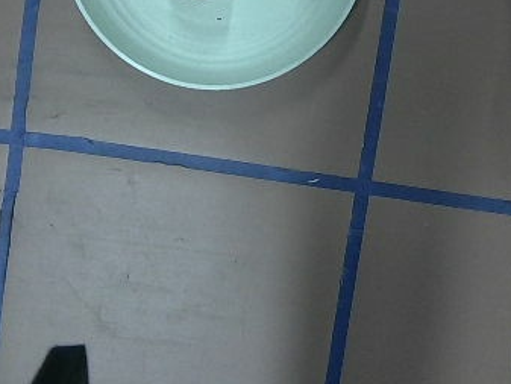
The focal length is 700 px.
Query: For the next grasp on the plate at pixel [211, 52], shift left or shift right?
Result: Left, as far as I can tell.
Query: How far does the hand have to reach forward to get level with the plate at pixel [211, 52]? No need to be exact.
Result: That'd be 0.32 meters.
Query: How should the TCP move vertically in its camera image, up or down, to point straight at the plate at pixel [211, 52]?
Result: Go up.
